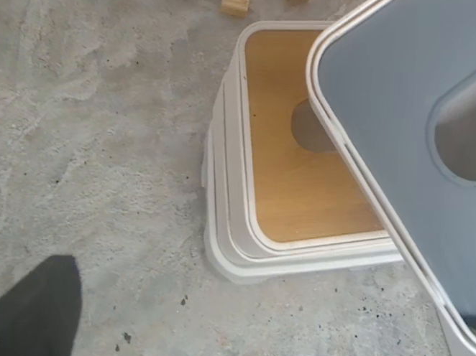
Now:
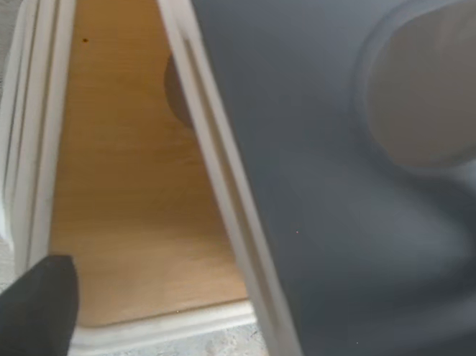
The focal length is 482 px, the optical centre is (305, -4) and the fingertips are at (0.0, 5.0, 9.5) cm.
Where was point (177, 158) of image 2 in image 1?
[304, 165]
